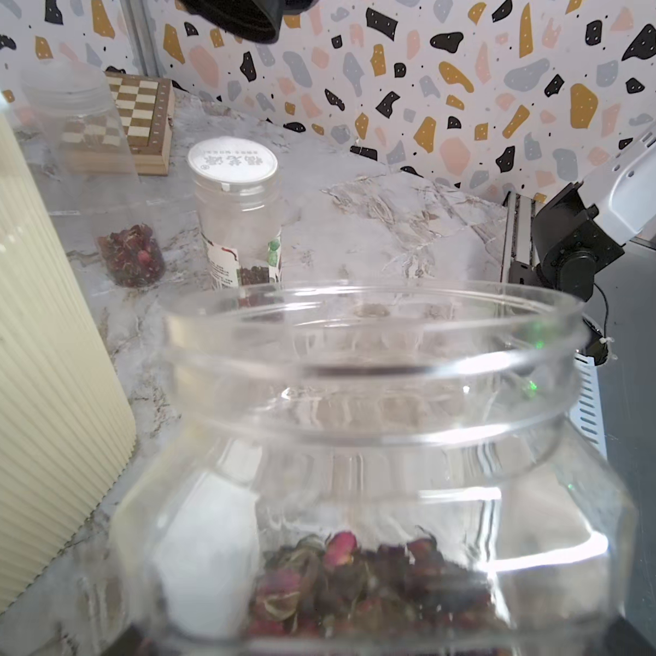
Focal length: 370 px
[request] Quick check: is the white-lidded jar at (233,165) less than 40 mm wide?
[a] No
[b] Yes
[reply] [a] No
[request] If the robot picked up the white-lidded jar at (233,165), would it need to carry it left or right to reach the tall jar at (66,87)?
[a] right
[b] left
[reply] [b] left
